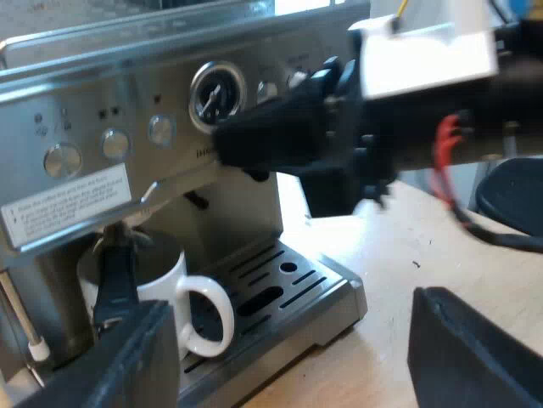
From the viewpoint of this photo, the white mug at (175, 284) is 39.5 centimetres away.
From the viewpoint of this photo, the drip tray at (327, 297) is 50.4 centimetres away.
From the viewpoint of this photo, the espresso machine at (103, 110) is 27.7 centimetres away.
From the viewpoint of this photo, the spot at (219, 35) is 31.6 centimetres away.
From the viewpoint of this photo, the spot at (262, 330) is 46.6 centimetres away.
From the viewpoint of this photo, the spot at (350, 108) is 21.0 centimetres away.
